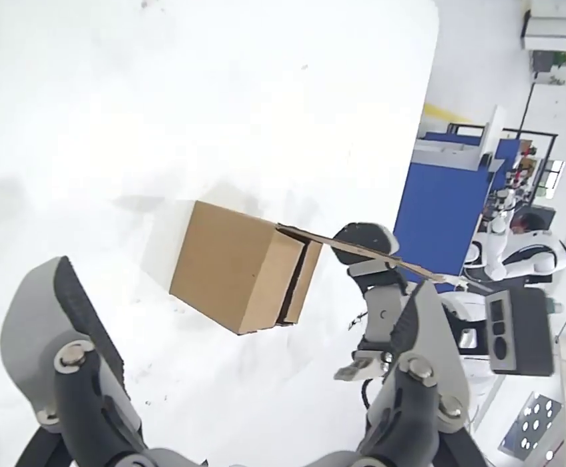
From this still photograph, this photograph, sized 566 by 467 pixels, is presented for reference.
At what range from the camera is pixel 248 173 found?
304 millimetres

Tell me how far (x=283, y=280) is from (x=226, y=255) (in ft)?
0.153

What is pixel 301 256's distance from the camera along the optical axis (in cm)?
25.5

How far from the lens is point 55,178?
167 millimetres

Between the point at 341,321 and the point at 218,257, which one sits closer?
the point at 218,257

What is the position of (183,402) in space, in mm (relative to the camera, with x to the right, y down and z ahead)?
(-104, 177, 307)

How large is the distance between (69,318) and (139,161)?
0.157 m

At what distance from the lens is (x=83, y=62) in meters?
0.167

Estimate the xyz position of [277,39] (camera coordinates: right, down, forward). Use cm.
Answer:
(-0.5, -16.7, 29.1)

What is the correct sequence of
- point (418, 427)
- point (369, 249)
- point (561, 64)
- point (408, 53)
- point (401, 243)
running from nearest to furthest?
1. point (418, 427)
2. point (369, 249)
3. point (408, 53)
4. point (401, 243)
5. point (561, 64)

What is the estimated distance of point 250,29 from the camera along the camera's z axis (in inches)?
10.33

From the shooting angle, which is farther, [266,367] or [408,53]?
[408,53]

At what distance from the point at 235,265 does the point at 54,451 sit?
16.7 centimetres

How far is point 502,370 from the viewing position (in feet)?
0.800

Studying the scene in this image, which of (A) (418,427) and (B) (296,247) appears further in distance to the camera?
(B) (296,247)

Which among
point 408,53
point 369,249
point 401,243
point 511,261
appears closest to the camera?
point 369,249

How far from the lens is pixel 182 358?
291 mm

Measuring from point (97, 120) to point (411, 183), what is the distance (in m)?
1.193

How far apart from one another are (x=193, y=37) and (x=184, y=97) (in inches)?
1.48

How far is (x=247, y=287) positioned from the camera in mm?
218

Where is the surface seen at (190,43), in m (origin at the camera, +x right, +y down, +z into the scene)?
(-0.062, -0.128, 0.220)

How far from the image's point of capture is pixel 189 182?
24.9 centimetres

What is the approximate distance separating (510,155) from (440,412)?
3.124m
